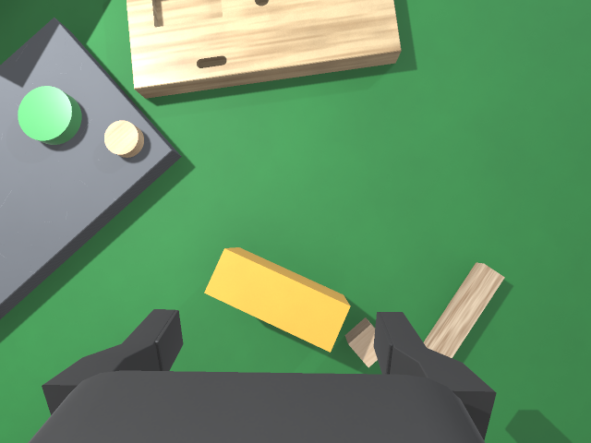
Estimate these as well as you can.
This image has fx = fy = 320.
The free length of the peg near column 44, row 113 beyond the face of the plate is 10 mm.
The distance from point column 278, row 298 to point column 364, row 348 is 70 mm.
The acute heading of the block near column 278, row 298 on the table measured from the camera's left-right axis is 24°.
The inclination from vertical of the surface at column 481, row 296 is 90°.
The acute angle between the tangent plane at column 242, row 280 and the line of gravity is 90°.
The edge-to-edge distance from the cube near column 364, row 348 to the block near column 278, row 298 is 13 mm.
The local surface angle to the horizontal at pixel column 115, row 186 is 0°.
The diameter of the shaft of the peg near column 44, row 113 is 40 mm.
